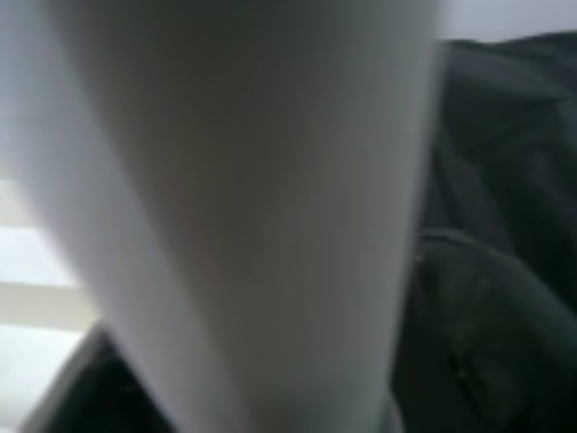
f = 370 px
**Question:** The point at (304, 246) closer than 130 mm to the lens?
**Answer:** Yes.

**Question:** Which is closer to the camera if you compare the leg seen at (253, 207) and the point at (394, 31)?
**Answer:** The point at (394, 31).

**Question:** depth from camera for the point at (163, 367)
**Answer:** About 63 mm.

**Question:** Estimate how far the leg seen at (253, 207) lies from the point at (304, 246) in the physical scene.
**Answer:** About 17 mm.

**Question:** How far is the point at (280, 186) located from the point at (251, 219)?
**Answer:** About 36 mm.

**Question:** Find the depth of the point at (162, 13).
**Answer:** About 39 mm.

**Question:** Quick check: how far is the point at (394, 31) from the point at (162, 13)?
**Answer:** About 39 mm.

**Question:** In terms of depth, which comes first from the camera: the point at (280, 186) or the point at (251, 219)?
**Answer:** The point at (280, 186).

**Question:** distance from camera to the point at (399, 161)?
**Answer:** About 65 mm.

